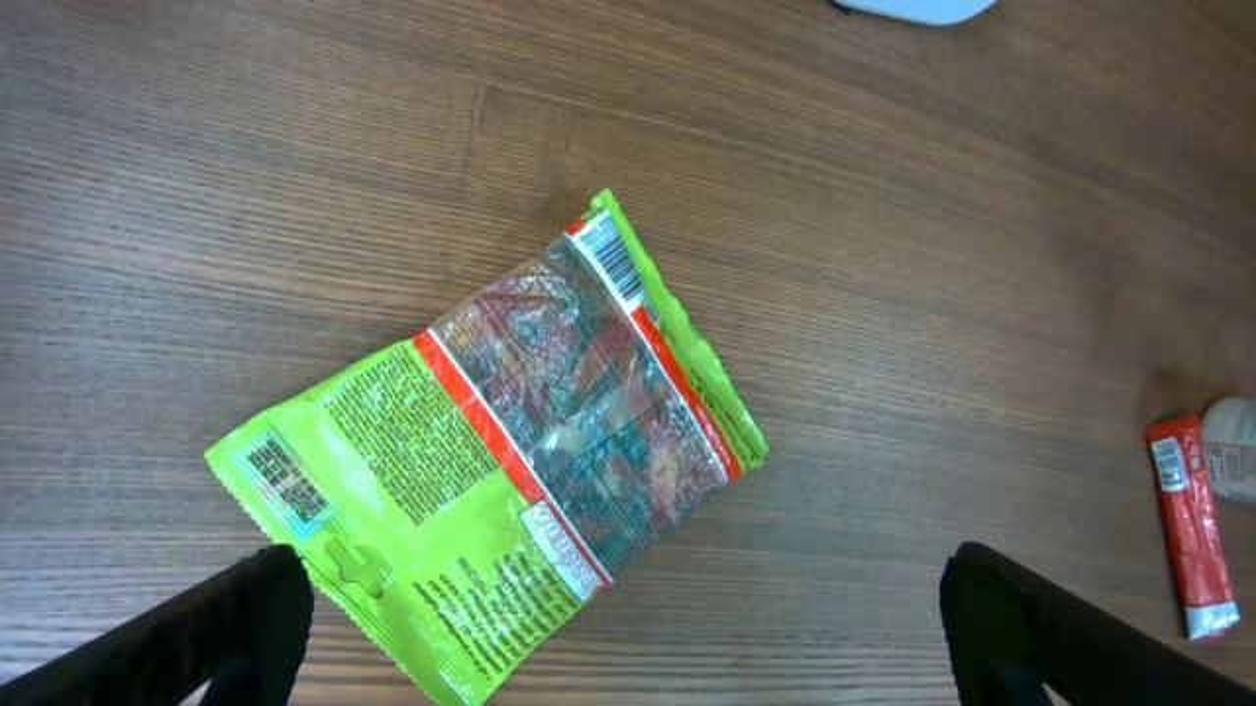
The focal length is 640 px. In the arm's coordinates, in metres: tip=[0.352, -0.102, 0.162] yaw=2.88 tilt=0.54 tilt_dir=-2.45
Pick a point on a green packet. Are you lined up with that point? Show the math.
Green packet: pixel (481, 469)
Going straight down, the gripper lands at: (491, 434)
Offset right in the picture ≈ -0.003 m
Offset up in the picture ≈ -0.014 m
Picture right, in the arm's axes = (cos(yaw), sin(yaw)) = (cos(2.88), sin(2.88)) = (-0.966, 0.259)
Picture up, in the arm's axes = (-sin(yaw), cos(yaw)) = (-0.259, -0.966)
Move = offset right × picture right + offset up × picture up = -0.003 × (-0.966, 0.259) + (-0.014) × (-0.259, -0.966) = (0.007, 0.013) m
Target = tip + move = (0.352, -0.102) + (0.007, 0.013) = (0.359, -0.089) m
Length of the move = √(0.007² + 0.013²) = 0.015 m
Lined up (within 0.02 m)? 0.015 < 0.02, so yes
